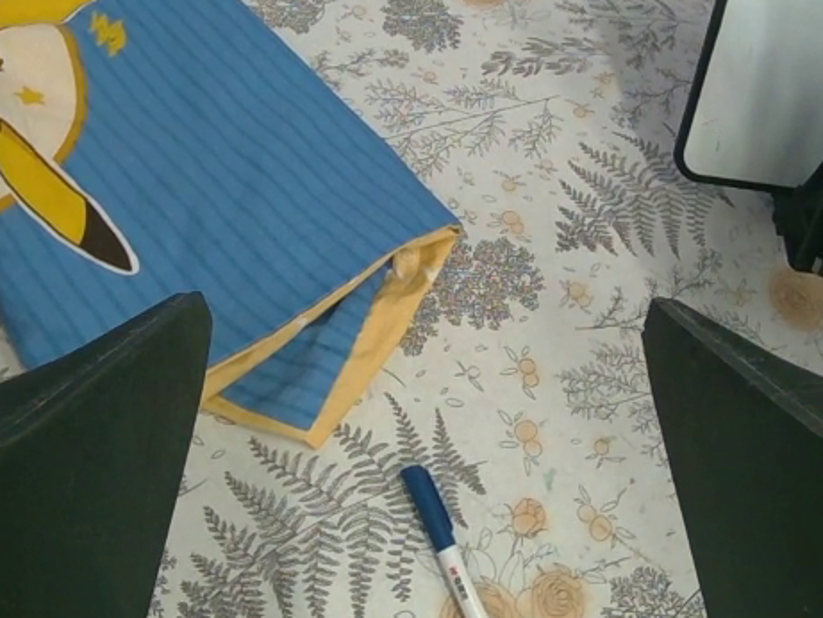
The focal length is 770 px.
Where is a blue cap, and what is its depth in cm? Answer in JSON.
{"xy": [413, 476], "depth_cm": 37.6}
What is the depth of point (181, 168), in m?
0.42
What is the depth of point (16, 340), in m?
0.36
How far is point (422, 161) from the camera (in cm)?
48.5
